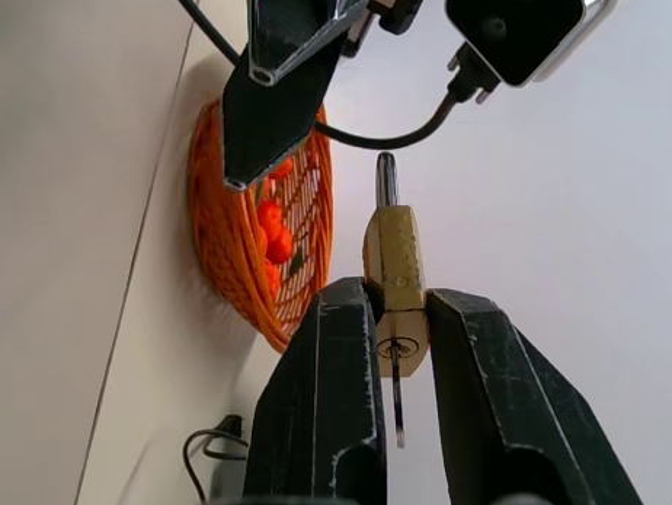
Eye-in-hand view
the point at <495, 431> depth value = 6.3 centimeters
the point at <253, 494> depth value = 6.6 centimeters
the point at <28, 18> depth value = 28.1 centimeters
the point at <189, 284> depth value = 46.1 centimeters
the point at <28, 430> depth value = 28.3 centimeters
